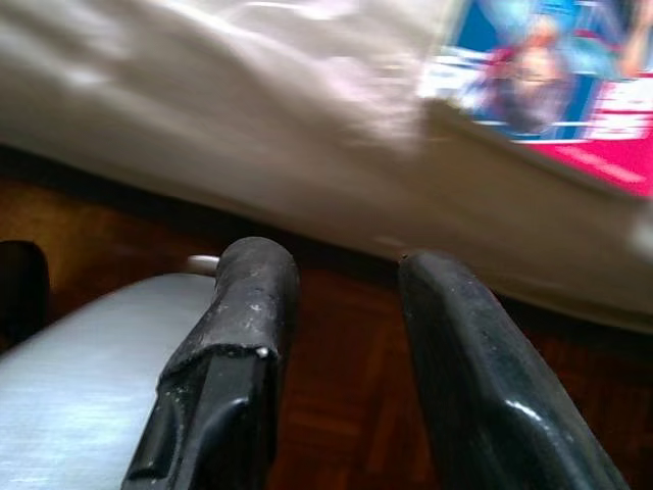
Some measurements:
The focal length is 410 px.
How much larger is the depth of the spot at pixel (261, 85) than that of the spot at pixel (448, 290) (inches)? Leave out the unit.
5.9
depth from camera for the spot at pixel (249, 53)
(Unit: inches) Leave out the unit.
8.5
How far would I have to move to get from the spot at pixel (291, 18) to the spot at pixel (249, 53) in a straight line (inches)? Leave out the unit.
1.1
